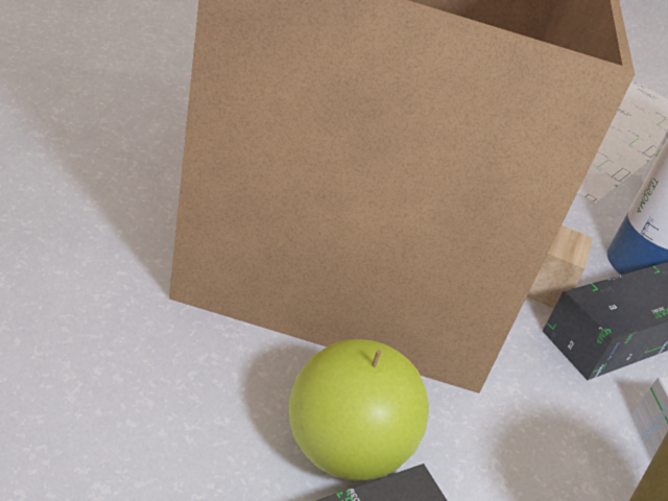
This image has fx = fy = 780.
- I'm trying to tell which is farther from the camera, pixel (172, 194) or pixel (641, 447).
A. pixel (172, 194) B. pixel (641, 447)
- A
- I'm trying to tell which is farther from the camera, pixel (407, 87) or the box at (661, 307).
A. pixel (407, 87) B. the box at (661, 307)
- B
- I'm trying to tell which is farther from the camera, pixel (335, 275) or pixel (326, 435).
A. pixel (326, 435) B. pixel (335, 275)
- B
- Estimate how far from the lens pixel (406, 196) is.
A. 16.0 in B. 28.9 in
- A
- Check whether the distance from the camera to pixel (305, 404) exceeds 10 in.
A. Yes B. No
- A
